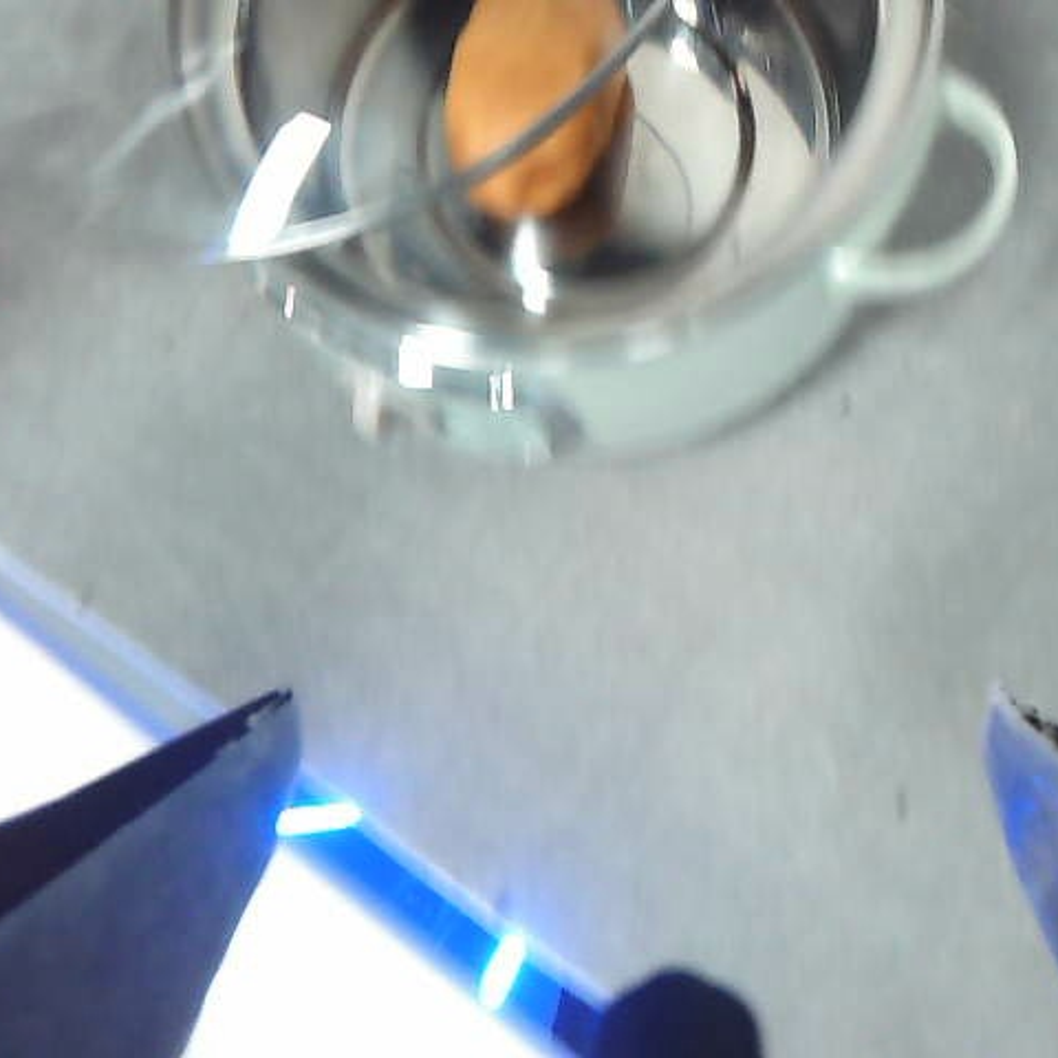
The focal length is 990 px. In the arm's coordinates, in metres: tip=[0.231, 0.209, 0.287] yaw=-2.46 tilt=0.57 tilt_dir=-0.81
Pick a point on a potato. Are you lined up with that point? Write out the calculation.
Potato: at (525, 54)
Going straight down, the gripper lands at: (689, 721)
Gap right in the image ≈ -0.055 m
Gap up in the image ≈ 0.222 m
Image right, in the arm's axes = (cos(yaw), sin(yaw)) = (cos(-2.46), sin(-2.46)) = (-0.777, -0.630)
Image up, in the arm's axes = (-sin(yaw), cos(yaw)) = (0.630, -0.777)
Move = gap right · image right + gap up · image up = -0.055 · (-0.777, -0.630) + 0.222 · (0.630, -0.777) = (0.183, -0.138) m
Target = tip + move = (0.231, 0.209) + (0.183, -0.138) = (0.414, 0.071) m
Length of the move = √(0.183² + (-0.138)²) = 0.229 m
Lined up (within 0.02 m)? 0.229 ≥ 0.02, so no
